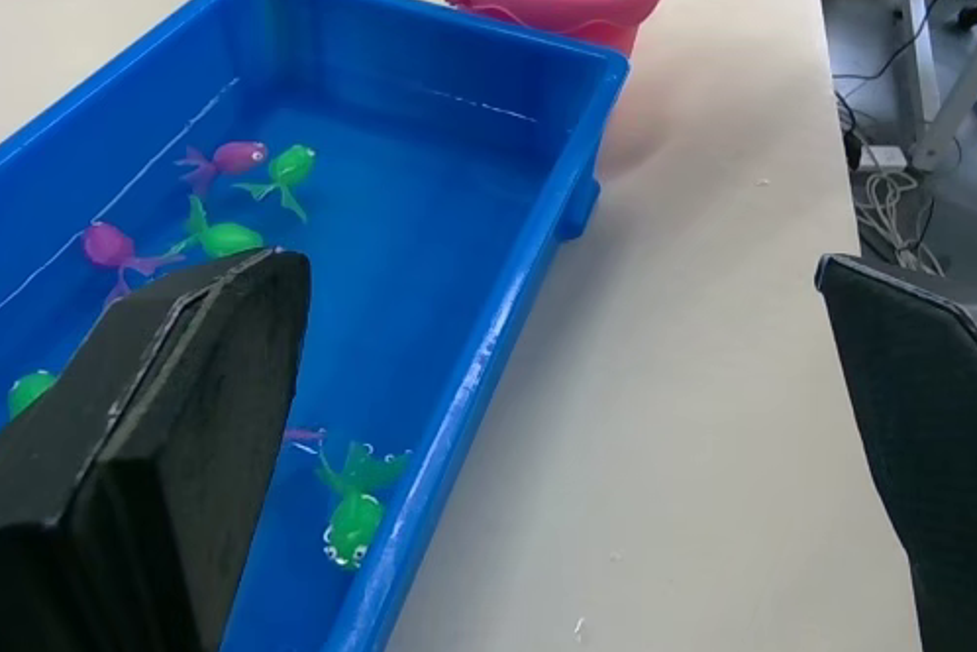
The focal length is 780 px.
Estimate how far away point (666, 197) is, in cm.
40.1
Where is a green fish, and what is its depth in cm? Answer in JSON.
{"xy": [358, 517], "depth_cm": 24.0}
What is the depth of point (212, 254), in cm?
31.2
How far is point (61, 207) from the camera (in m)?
0.28
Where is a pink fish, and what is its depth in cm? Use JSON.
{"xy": [236, 156], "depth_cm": 34.3}
